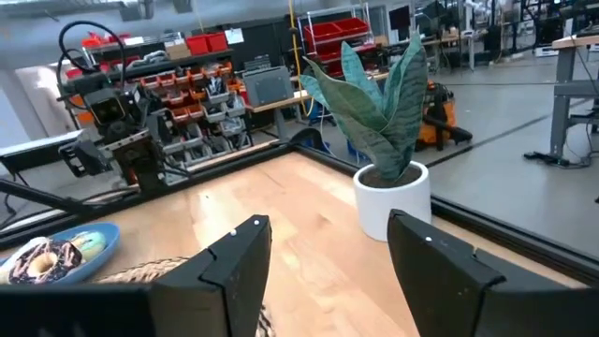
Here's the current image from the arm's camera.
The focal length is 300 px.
<question>Report the depth value at the point at (348, 55). Use centimetres. Number only.</question>
<answer>38.0</answer>
<question>Report the depth value at the point at (521, 309). Use centimetres. Number only.</question>
<answer>5.0</answer>
<question>Report the depth value at the point at (219, 128). Use centimetres. Number only.</question>
<answer>233.3</answer>
<question>Report the depth value at the point at (32, 171). Use centimetres. Number only.</question>
<answer>264.9</answer>
